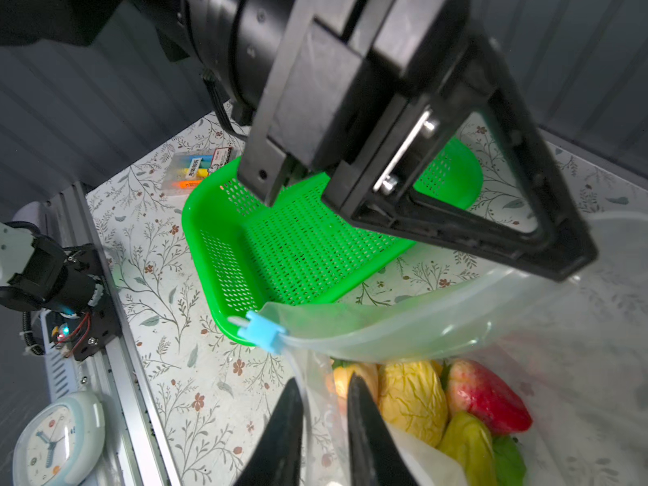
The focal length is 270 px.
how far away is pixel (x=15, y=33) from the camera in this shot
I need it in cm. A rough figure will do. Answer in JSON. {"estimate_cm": 10}
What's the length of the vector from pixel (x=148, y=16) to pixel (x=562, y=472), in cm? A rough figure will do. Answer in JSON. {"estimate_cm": 46}
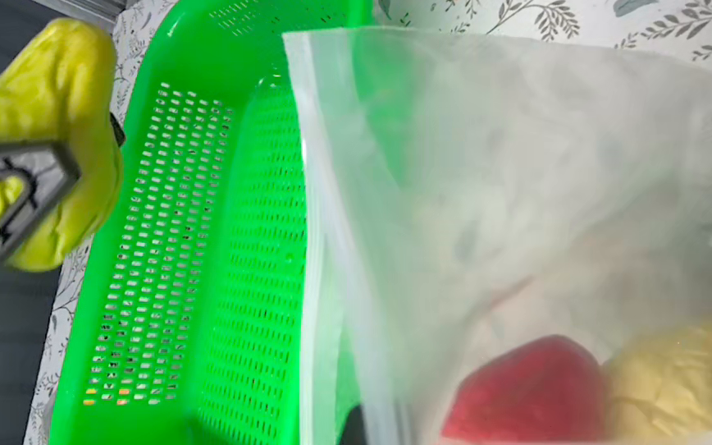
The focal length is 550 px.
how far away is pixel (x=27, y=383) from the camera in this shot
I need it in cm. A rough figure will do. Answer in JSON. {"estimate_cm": 77}
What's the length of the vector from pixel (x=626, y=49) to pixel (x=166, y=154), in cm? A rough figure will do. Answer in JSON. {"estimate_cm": 37}
